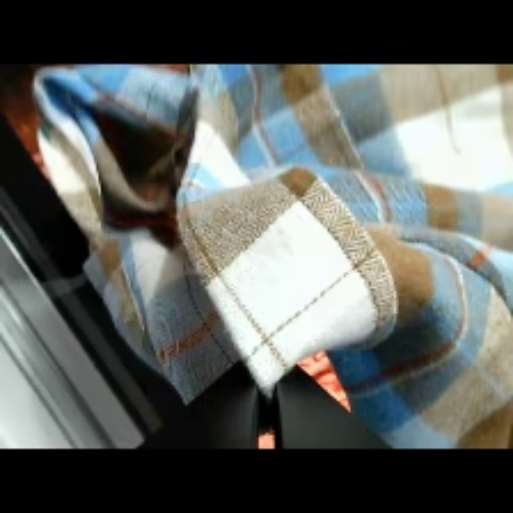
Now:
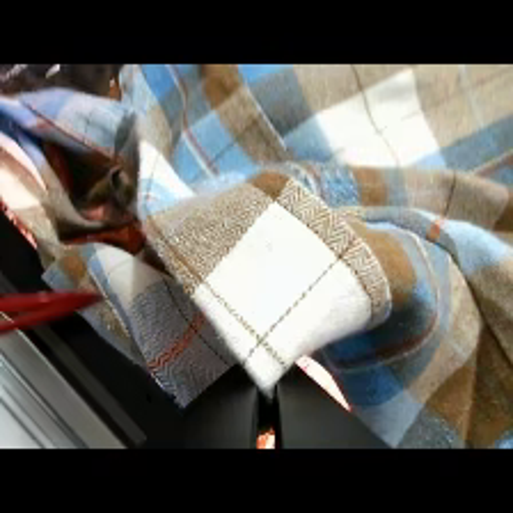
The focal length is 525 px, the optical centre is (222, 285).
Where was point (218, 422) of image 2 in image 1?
on the gripper
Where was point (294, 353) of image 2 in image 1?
moved
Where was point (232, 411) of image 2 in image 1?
on the gripper
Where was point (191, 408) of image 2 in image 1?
on the gripper
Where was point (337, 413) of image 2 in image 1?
on the gripper
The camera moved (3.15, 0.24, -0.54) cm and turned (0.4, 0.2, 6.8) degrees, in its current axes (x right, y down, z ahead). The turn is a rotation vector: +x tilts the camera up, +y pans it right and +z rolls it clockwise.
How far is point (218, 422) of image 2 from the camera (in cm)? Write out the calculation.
In image 1: it moves with the camera, so can't triangulate
Estimated depth ≈ 11.3 cm
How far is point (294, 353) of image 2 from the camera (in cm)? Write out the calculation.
In image 1: it moved, so can't triangulate
Estimated depth ≈ 12.9 cm
